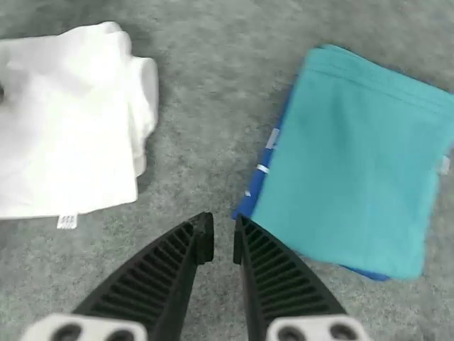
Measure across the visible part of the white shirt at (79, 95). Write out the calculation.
Actual size ≈ 15.9 cm
Edges: (79, 27), (79, 214)
Apparent size = 214 − 27 = 187 px
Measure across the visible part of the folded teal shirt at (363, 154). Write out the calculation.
Actual size ≈ 16.6 cm
Edges: (319, 260), (397, 73)
Apparent size = √((397 − 319)² + (260 − 73)²) = 203 px
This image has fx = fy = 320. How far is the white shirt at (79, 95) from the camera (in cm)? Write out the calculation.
Depth = focal length × actual size ÷ apparent size = 320 × 15.9 ÷ 187 = 27.2 cm
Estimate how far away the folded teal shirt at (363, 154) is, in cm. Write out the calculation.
Depth = focal length × actual size ÷ apparent size = 320 × 16.6 ÷ 203 = 26.2 cm
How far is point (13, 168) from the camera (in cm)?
26.9
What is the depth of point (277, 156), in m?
0.27
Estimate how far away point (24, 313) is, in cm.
27.3
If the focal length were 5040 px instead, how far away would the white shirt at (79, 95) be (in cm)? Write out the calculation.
Depth = focal length × actual size ÷ apparent size = 5040 × 15.9 ÷ 187 = 428.5 cm
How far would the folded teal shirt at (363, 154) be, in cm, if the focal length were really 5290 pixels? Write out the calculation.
Depth = focal length × actual size ÷ apparent size = 5290 × 16.6 ÷ 203 = 432.6 cm
